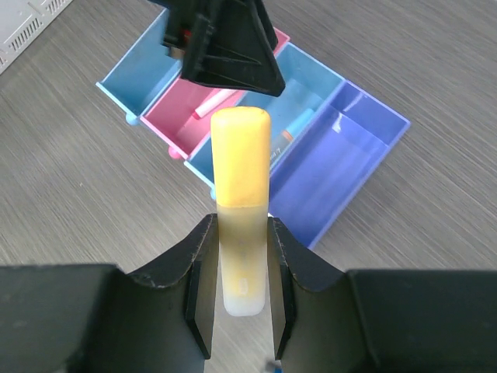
Question: Would you mind estimating how wide the yellow stick is?
Answer: 0.9 in

Question: Guess how far the yellow stick is from the lens.
Answer: 4.9 in

